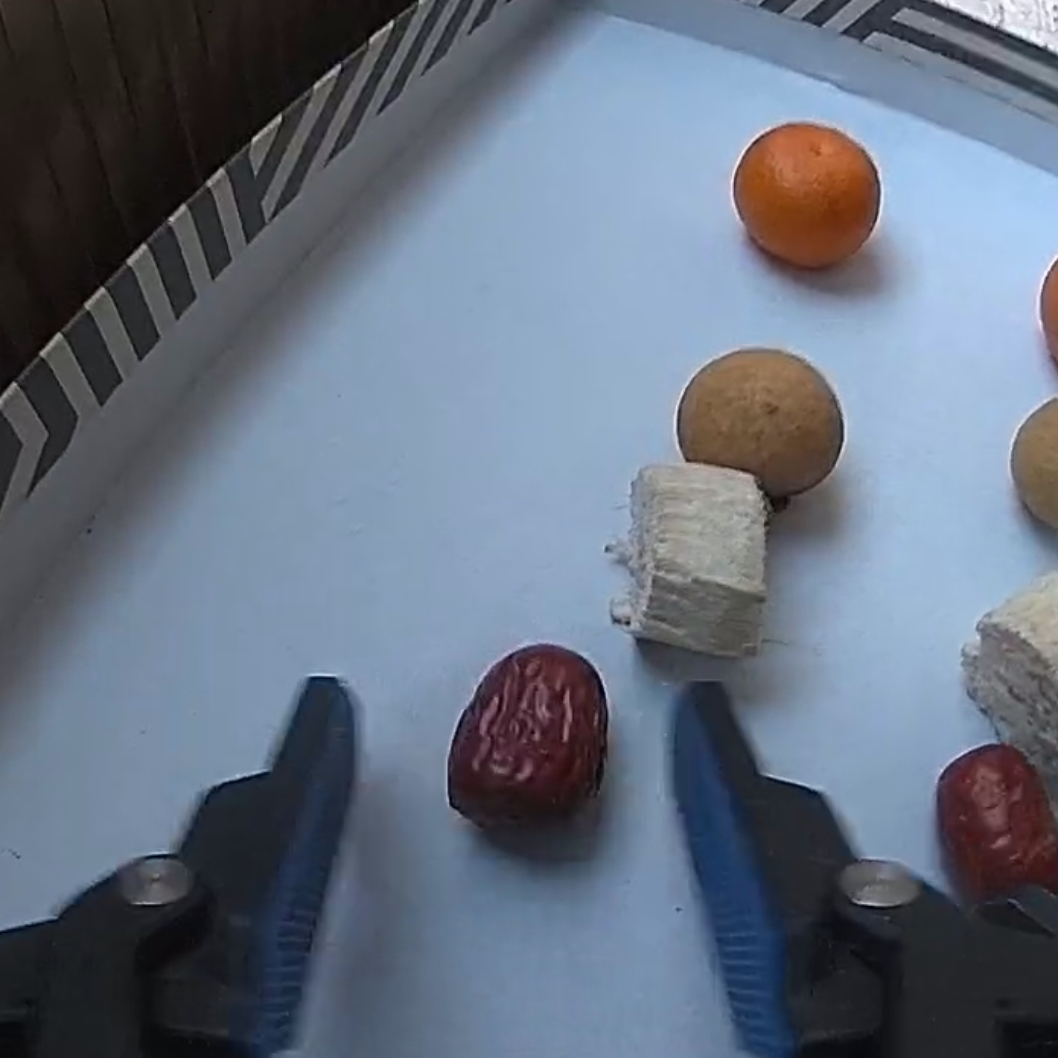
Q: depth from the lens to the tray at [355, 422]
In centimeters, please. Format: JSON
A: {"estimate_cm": 16.9}
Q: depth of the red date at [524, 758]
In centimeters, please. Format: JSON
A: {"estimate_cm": 11.9}
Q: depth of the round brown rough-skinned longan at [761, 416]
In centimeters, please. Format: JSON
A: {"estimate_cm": 14.3}
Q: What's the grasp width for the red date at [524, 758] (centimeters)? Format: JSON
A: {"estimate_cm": 2.1}
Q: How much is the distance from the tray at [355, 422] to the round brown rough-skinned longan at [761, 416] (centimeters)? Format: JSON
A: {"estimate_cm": 7.2}
